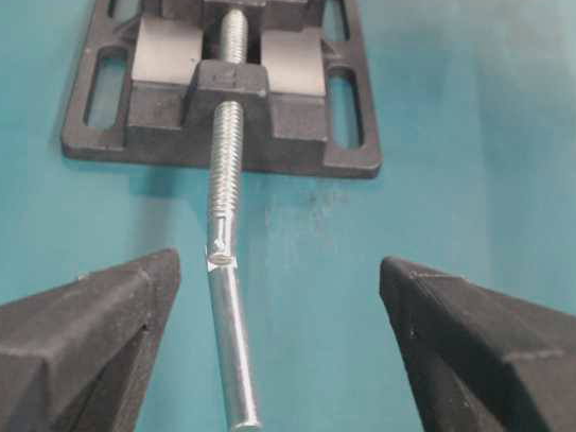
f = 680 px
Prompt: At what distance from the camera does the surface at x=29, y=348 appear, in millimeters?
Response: 91 millimeters.

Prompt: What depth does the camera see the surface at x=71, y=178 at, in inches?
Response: 13.1 inches or so.

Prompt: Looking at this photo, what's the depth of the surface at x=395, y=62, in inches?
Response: I'd estimate 16.7 inches.

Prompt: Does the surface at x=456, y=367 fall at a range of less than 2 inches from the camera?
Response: no

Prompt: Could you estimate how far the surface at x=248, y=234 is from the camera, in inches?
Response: Maybe 12.9 inches.

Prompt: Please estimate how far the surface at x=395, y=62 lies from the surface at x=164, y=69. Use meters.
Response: I get 0.153 meters.

